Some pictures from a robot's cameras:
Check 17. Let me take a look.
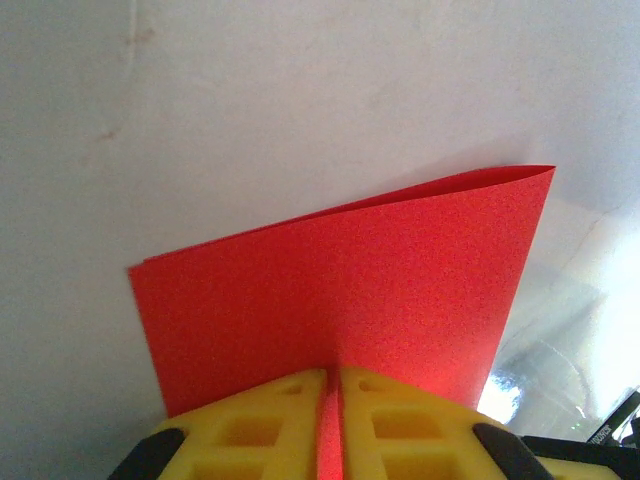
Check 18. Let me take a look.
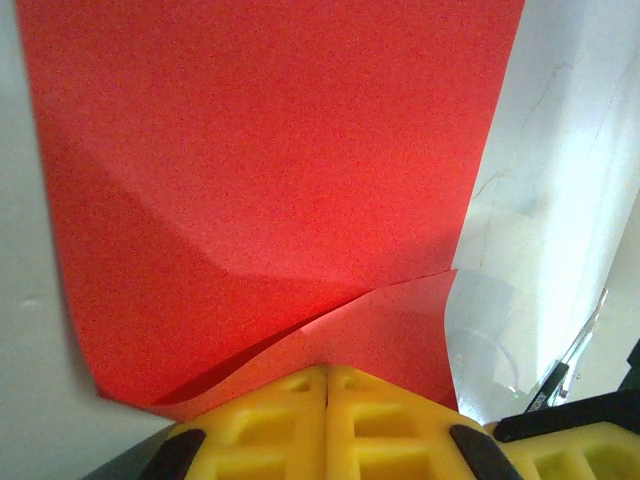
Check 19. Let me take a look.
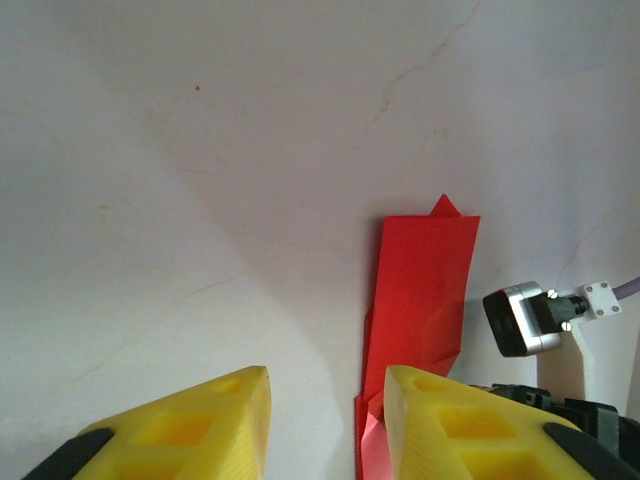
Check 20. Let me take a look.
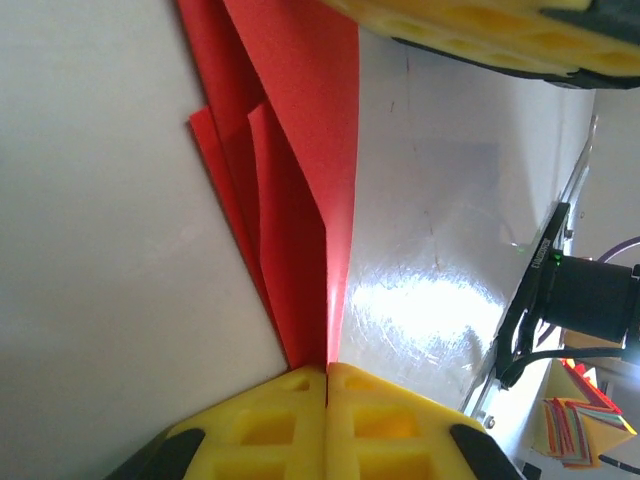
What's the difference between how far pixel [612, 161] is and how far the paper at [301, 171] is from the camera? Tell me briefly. About 46.6 centimeters.
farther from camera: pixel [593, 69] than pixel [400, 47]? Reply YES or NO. NO
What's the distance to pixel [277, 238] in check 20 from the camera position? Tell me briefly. Depth: 7.4 centimeters.
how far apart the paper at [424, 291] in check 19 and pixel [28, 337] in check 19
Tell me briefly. About 19.6 centimeters.
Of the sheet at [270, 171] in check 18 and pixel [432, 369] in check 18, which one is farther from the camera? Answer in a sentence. Pixel [432, 369] in check 18 is more distant.
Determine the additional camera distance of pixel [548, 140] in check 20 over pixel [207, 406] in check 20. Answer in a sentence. Pixel [548, 140] in check 20 sits 21.2 centimeters further back.
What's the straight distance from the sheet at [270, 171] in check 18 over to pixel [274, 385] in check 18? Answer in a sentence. It comes to 4.3 centimeters.
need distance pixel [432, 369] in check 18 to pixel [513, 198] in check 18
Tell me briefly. Estimated: 7.4 centimeters.
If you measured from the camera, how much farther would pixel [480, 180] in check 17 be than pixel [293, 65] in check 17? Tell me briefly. Estimated 3.5 centimeters.
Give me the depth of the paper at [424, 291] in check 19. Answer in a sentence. Its depth is about 24.1 centimeters.
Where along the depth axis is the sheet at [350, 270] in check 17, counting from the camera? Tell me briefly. Close to 8.0 centimeters.
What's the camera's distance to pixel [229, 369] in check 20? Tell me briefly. Roughly 7.5 centimeters from the viewpoint.
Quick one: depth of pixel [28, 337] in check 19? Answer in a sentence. I'd estimate 12.6 centimeters.
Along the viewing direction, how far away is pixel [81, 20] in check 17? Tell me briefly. Around 4.2 centimeters.
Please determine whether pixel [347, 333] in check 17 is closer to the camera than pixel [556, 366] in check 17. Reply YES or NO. YES
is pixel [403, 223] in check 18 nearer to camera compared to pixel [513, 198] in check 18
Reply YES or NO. YES
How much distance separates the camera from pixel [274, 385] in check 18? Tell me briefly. 7.9 centimeters.
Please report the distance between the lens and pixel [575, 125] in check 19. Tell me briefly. 35.1 centimeters or so.
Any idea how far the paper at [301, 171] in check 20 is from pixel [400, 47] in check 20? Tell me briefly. Somewhere around 5.1 centimeters.
